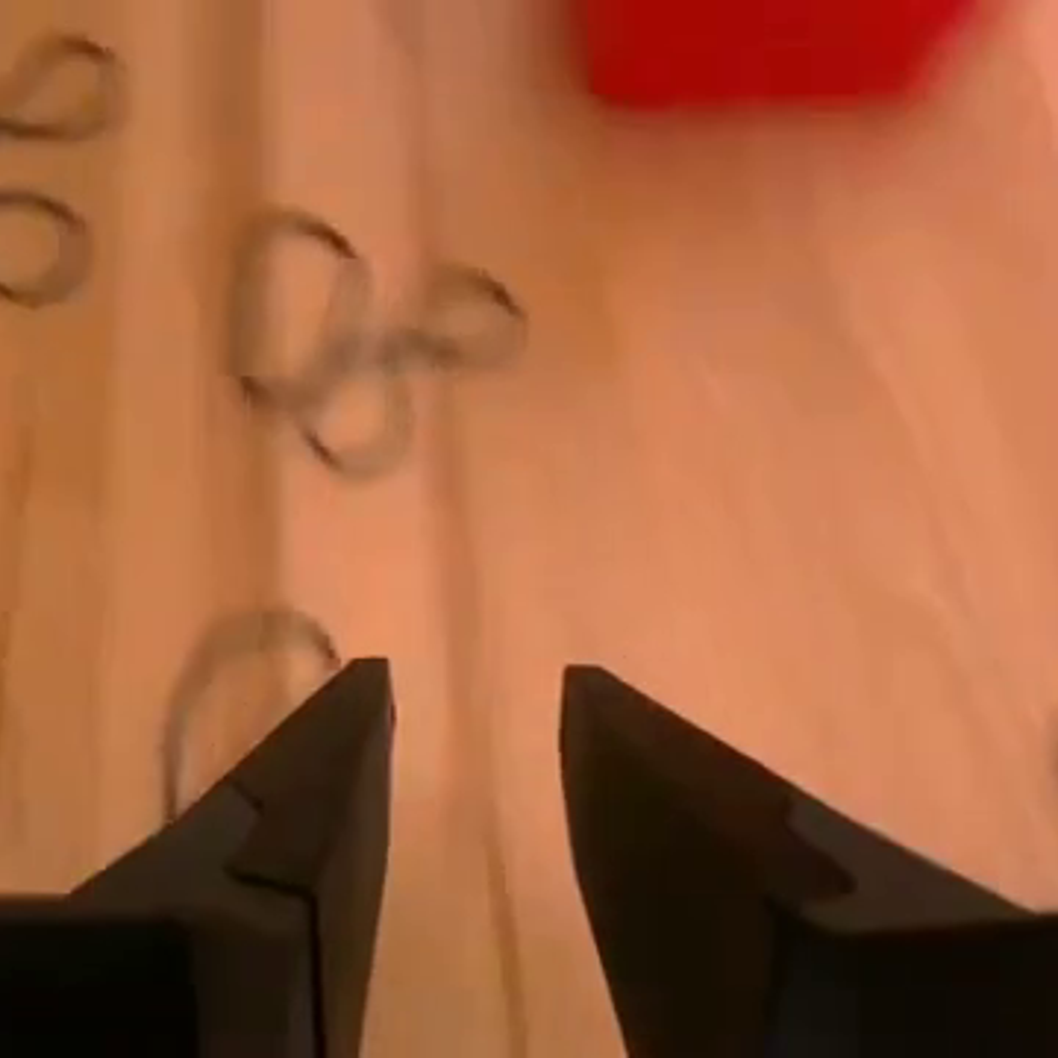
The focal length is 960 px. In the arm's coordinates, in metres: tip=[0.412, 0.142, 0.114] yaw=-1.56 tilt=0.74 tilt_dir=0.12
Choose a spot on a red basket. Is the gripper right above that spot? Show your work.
Red basket: at (771, 45)
Where the gripper would land: (492, 805)
Gap right in the picture ≈ 0.085 m
Gap up in the picture ≈ 0.206 m
Picture right, in the arm's axes = (cos(yaw), sin(yaw)) = (cos(-1.56), sin(-1.56)) = (0.011, -1.000)
Picture up, in the arm's axes = (-sin(yaw), cos(yaw)) = (1.000, 0.011)
Move = gap right × picture right + gap up × picture up = 0.085 × (0.011, -1.000) + 0.206 × (1.000, 0.011) = (0.207, -0.083) m
New position = tip + move = (0.412, 0.142) + (0.207, -0.083) = (0.619, 0.059) m
Distance to move = √(0.207² + (-0.083)²) = 0.223 m
Lined up (within 0.02 m)? 0.223 ≥ 0.02, so no
